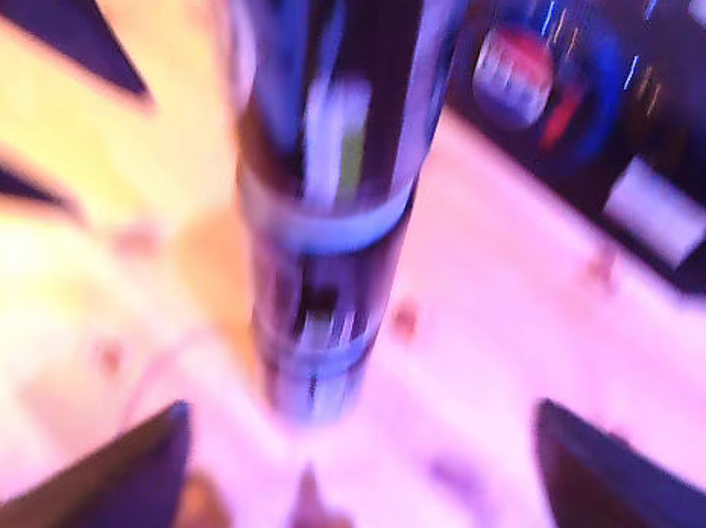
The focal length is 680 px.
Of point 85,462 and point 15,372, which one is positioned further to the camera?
point 15,372

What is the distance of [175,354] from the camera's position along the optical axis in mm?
432

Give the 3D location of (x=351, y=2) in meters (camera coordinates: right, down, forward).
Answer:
(0.000, -0.055, 0.145)

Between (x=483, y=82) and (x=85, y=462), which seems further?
(x=483, y=82)

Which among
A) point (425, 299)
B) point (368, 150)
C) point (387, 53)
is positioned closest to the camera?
point (387, 53)

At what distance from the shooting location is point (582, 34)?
0.440 metres

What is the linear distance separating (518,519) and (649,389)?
0.128 metres

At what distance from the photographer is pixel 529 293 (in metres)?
0.478

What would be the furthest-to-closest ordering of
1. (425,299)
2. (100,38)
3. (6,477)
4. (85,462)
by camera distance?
(425,299) > (6,477) > (100,38) > (85,462)

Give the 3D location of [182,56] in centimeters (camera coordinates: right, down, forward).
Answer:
(-13.8, -16.8, 56.3)

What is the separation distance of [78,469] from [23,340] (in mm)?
367

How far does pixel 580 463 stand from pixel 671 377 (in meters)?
0.390

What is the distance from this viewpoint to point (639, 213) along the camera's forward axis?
0.456 meters

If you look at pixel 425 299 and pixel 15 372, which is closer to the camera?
pixel 15 372

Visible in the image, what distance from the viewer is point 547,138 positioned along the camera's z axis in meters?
0.480

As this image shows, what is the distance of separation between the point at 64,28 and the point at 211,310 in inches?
8.24

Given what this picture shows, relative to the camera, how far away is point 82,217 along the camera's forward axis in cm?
47.7

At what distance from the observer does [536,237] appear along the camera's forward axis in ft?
1.650

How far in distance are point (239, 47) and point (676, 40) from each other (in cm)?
37.5

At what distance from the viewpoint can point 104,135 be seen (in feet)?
1.687

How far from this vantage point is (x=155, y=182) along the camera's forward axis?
49.7 cm

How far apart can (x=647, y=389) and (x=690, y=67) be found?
0.675ft

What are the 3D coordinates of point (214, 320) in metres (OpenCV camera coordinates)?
(-0.090, 0.037, 0.446)
